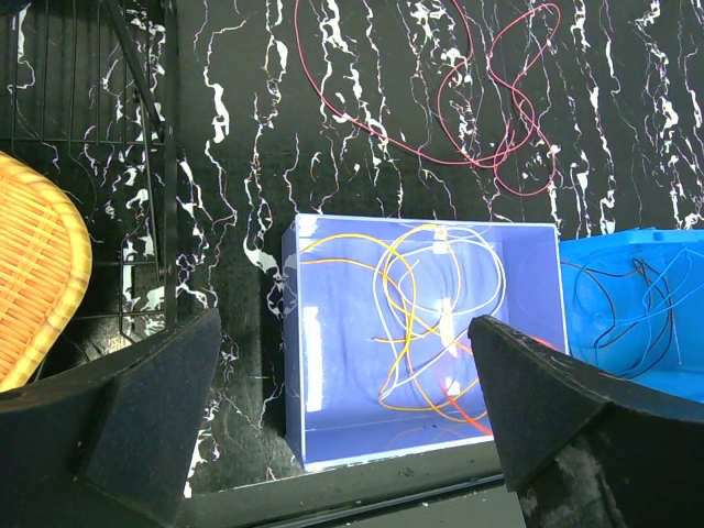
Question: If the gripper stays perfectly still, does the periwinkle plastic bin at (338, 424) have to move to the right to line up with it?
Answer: Yes

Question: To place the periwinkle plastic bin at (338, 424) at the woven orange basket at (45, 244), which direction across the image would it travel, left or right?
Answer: left

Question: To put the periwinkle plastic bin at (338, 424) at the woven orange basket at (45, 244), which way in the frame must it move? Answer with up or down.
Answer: up

